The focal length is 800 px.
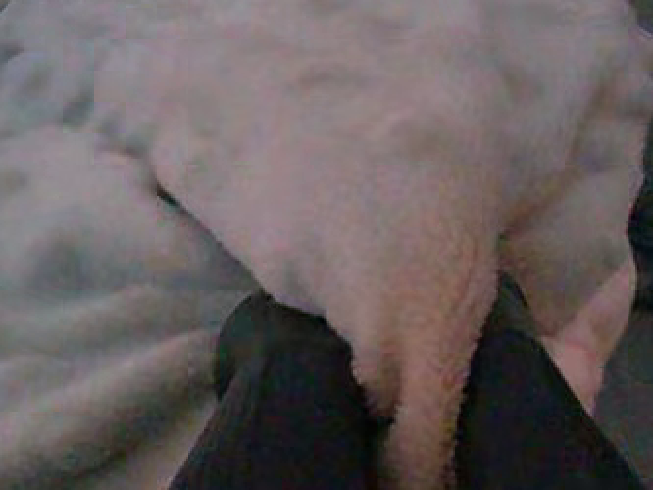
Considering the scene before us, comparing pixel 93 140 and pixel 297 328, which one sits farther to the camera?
pixel 93 140

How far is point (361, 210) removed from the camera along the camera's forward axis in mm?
77

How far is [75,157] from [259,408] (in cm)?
7.8

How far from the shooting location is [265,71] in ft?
0.382

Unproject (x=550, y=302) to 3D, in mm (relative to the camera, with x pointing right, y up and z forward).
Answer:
(30, -8, 108)

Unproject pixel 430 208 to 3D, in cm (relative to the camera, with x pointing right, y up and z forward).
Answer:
(1.0, 0.3, 7.6)

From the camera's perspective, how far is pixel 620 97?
0.417 ft

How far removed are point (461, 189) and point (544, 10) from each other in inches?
2.89

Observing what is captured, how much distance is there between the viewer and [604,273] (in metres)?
0.115

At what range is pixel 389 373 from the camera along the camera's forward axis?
6.9 cm

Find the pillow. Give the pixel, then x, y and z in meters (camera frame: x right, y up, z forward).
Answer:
(332, 161), at (0.001, 0.009, 0.086)

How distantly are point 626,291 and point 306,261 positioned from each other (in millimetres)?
62

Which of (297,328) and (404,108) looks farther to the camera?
(404,108)

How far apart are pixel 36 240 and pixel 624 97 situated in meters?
0.093

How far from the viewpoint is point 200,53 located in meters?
0.130

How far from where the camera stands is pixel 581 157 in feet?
0.391

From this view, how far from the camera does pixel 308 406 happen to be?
0.064 metres

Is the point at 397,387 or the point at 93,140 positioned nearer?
the point at 397,387
